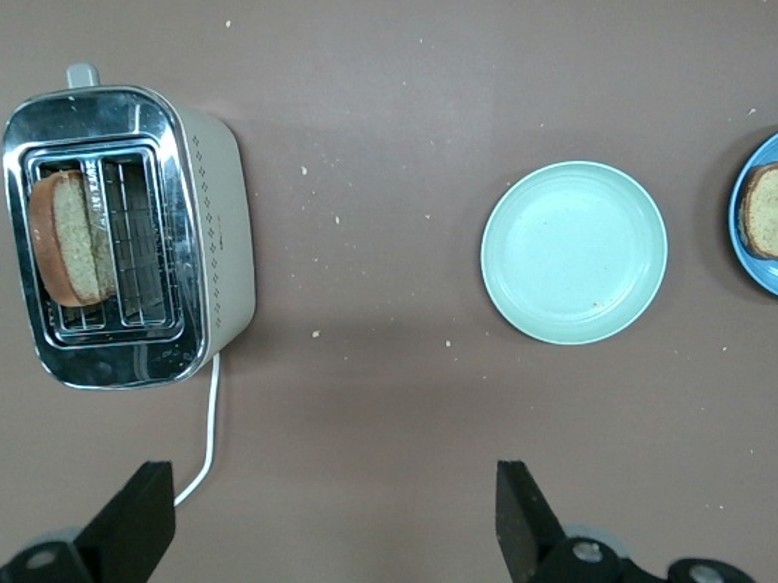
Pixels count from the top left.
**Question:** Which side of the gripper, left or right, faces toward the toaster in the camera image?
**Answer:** left

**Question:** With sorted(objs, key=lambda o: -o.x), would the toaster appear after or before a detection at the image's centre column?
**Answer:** after

